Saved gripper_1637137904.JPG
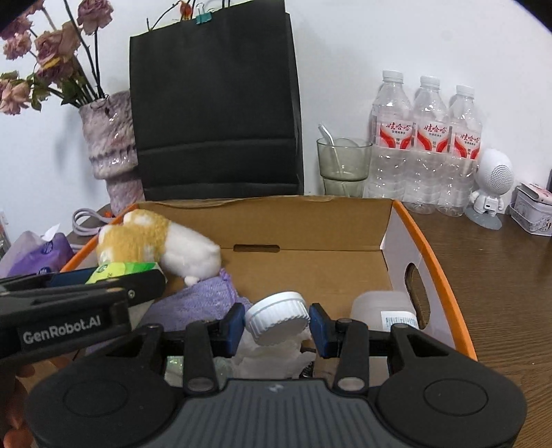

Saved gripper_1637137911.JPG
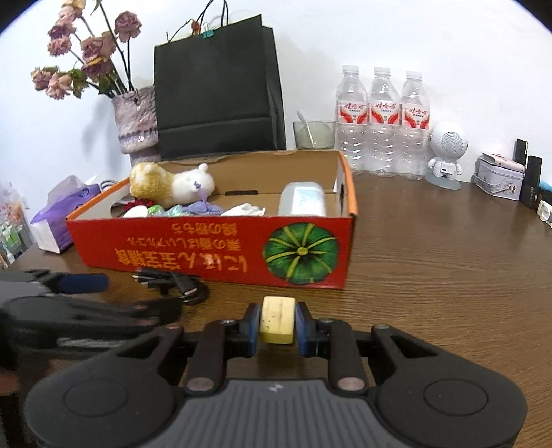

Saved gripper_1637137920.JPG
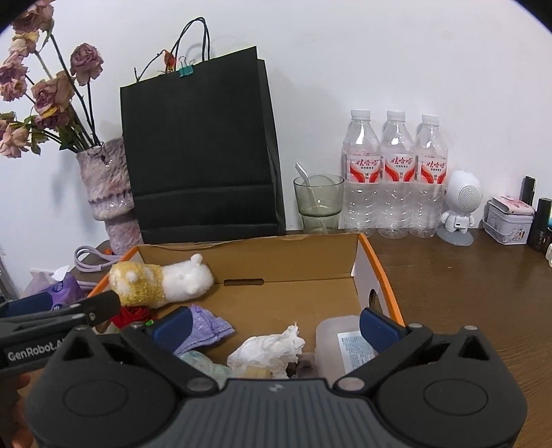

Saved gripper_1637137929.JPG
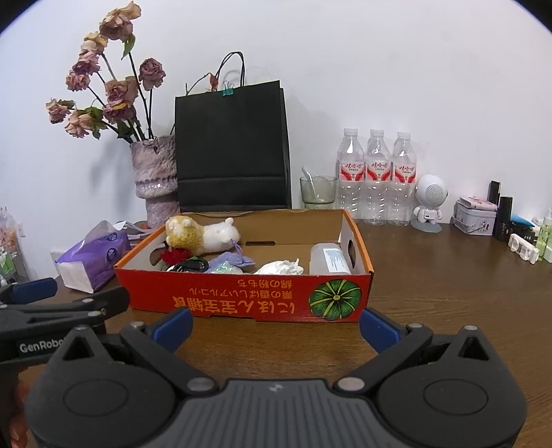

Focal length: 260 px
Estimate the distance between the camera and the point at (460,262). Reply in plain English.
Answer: I'd estimate 39.4 centimetres.
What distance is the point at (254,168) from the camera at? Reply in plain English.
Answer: That's 50.9 centimetres.
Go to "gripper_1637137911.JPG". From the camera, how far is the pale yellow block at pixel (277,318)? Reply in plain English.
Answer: Around 12.1 centimetres.
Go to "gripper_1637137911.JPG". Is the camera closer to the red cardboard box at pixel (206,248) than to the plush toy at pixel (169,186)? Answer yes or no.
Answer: Yes.
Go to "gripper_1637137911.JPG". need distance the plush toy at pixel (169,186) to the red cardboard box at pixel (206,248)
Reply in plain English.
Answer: Close to 20.5 centimetres.
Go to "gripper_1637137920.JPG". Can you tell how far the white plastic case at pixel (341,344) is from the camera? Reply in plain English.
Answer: Close to 17.6 centimetres.
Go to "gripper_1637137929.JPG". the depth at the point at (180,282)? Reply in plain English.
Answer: It's 28.5 centimetres away.
